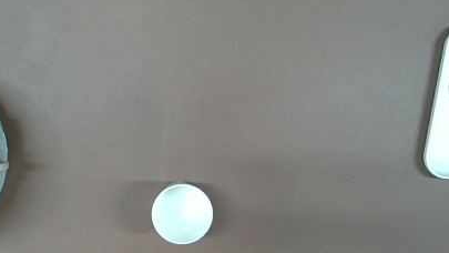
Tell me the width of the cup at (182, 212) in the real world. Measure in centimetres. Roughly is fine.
About 8 cm.

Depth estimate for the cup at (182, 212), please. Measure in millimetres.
It's 550 mm away.

